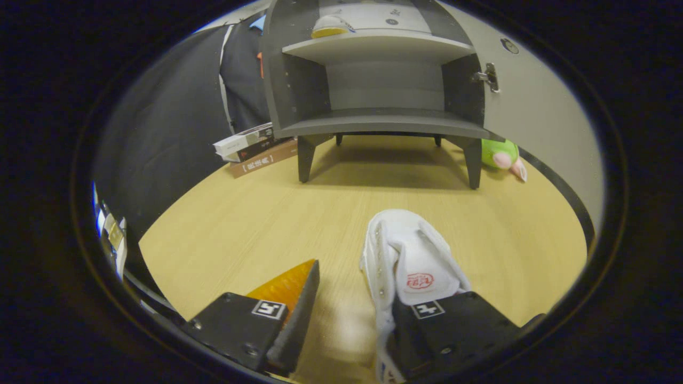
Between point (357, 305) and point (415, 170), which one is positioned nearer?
point (357, 305)

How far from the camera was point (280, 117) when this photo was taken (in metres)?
0.244

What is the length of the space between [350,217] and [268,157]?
13.76 inches

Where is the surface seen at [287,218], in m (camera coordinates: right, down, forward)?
(-0.088, 0.042, 0.246)

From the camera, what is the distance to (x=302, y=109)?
0.304 m

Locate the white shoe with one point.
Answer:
(410,255)

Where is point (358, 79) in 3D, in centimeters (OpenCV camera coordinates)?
(3.6, -38.4, 38.9)

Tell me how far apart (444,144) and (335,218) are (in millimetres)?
500

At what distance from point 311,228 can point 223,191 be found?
11.65 inches

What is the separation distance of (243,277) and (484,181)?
1.532 feet

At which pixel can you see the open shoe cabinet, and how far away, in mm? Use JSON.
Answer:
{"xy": [384, 79], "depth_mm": 375}

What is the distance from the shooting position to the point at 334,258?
17.5cm

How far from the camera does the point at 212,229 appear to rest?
223 millimetres

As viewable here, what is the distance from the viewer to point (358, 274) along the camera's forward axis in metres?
0.155

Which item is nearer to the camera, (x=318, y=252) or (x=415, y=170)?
(x=318, y=252)

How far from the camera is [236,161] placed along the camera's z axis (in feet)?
1.307

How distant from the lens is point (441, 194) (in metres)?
0.265

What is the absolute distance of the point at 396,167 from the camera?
0.367 metres

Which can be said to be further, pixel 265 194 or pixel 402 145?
pixel 402 145
